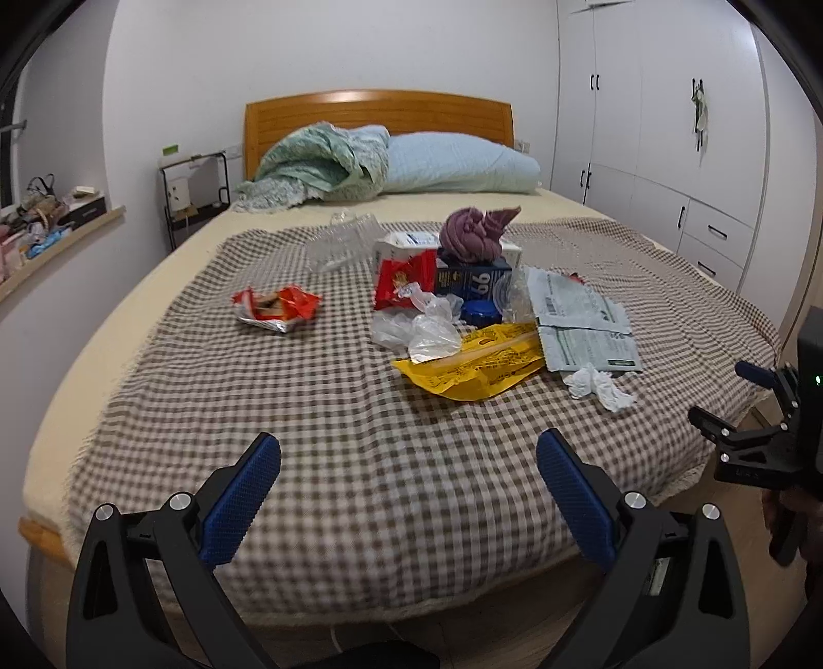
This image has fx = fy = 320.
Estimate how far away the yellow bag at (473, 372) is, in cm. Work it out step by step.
Real size ≈ 5.6 cm
Endpoints: (462, 342), (483, 400)
Size in the image = √((483 − 462)² + (400 − 342)²) = 62 px
Distance = focal length × real size ÷ size in the image = 320 × 5.6 ÷ 62 = 28.9 cm
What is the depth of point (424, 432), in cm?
24.7
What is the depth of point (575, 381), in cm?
27.5
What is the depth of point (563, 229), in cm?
84.7
